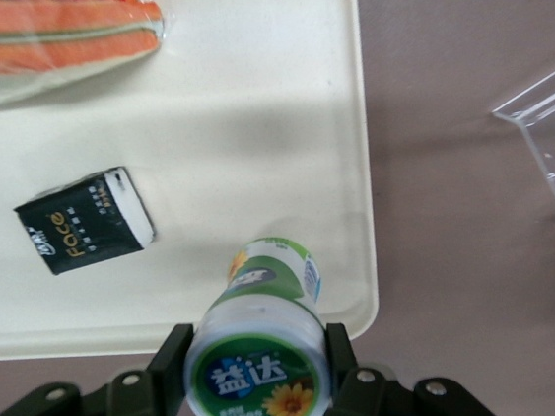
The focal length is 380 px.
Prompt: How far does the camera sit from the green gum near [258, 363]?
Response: 12.9 cm.

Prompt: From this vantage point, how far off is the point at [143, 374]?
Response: 10.8 cm.

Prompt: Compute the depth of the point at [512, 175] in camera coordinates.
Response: 23.2 cm.

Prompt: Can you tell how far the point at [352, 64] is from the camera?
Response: 21.8 cm.

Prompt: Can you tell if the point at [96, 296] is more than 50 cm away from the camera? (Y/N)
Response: N.

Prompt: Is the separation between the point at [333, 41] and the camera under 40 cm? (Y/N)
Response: Y.

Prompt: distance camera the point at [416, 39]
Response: 21.2 cm.

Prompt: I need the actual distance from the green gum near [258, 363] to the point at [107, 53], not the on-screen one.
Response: 16.5 cm.

